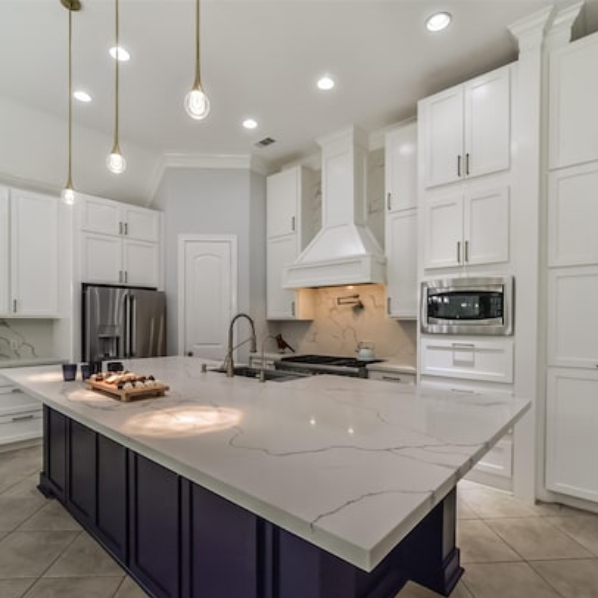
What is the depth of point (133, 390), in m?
1.63
